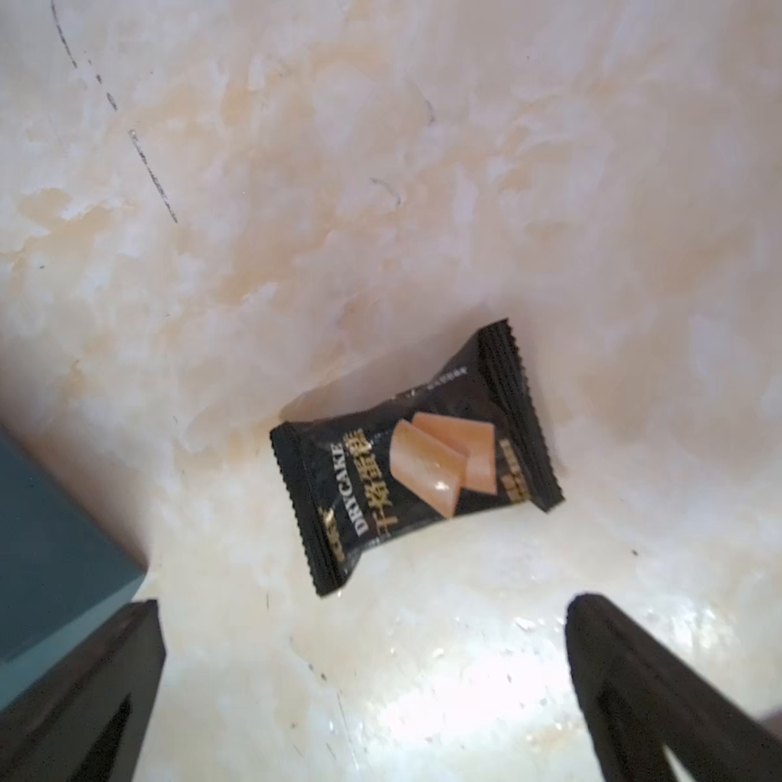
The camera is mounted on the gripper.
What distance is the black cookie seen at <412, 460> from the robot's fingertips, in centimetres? It measures 4.9 cm.
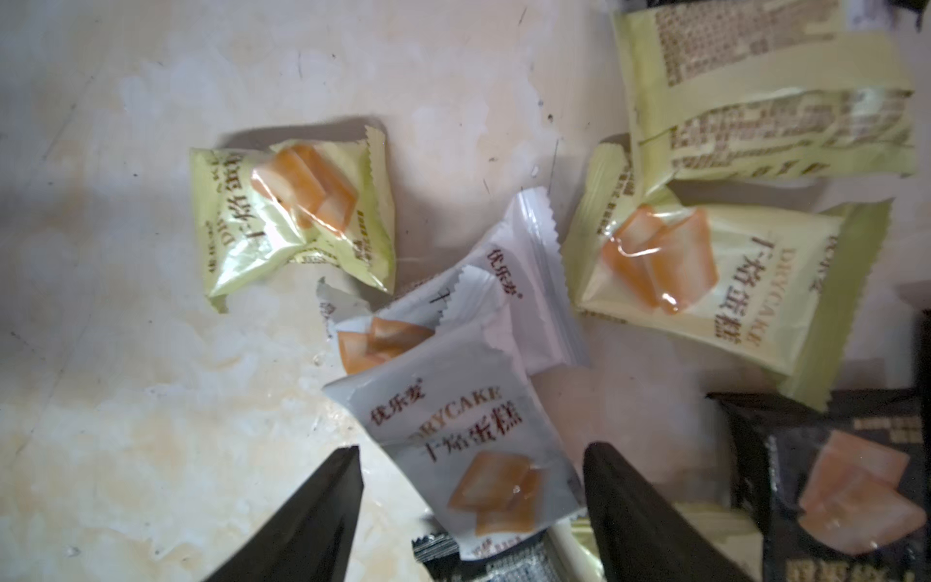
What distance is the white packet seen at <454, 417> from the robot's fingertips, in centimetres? It measures 1.8 cm.
